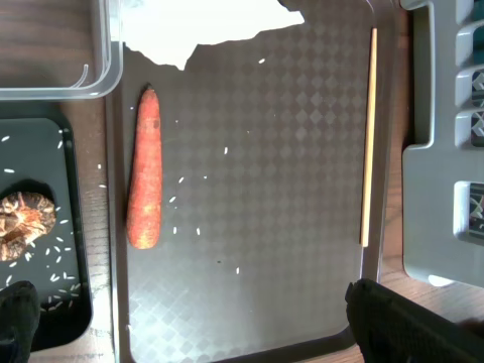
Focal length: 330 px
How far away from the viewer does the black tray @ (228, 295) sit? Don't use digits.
thirty-four centimetres
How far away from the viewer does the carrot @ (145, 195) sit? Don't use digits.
twenty-eight centimetres
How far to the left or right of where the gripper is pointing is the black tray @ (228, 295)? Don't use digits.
three centimetres right
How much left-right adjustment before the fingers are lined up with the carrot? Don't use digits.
four centimetres left
